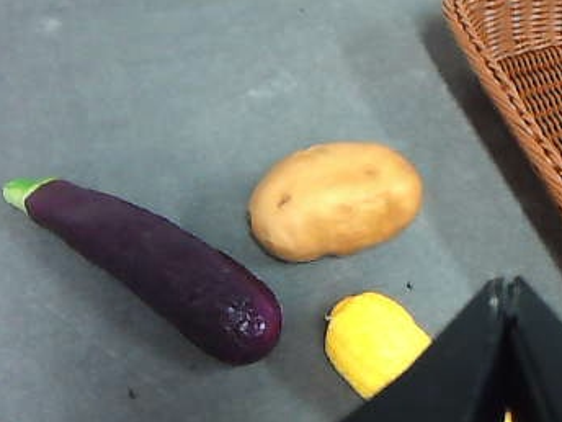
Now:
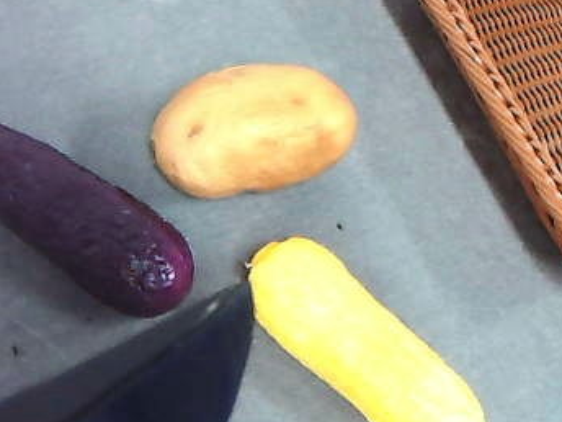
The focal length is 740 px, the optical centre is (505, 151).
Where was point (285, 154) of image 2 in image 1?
[359, 219]
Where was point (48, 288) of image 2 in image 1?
[160, 341]
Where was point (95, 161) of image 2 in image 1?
[201, 232]
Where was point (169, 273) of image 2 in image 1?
[260, 324]
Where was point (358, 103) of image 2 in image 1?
[425, 176]
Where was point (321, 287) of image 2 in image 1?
[390, 334]
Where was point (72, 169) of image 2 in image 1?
[183, 235]
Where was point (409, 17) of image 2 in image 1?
[471, 99]
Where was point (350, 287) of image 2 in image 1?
[416, 335]
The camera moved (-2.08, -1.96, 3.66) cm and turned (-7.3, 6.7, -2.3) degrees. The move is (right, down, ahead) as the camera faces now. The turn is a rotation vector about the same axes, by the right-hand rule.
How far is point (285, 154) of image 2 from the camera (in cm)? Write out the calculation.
Same point in image 1: (359, 219)
Lens distortion: small
Without the rotation = (359, 219) rotated by (7.3, -6.7, 2.3) degrees = (266, 117)
Disparity in y = 117 - 154 = -37 px
Pixels from centre = 117 - 151 = -34 px
Depth = (focal length × move down - pixels from centre × move ahead) / disparity = (740 × (-1.96) - (-34) × 3.66) / (-37) = (-1450.4 - (-124.44)) / (-37) = -1325.96 / (-37) = 35.8 cm
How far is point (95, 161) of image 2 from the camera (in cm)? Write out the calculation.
Same point in image 1: (201, 232)
Lens distortion: small
Without the rotation = (201, 232) rotated by (7.3, -6.7, 2.3) degrees = (95, 125)
Disparity in y = 125 - 161 = -36 px
Pixels from centre = 125 - 151 = -26 px
Depth = (focal length × move down - pixels from centre × move ahead) / disparity = (740 × (-1.96) - (-26) × 3.66) / (-36) = (-1450.4 - (-95.16)) / (-36) = -1355.24 / (-36) = 37.6 cm
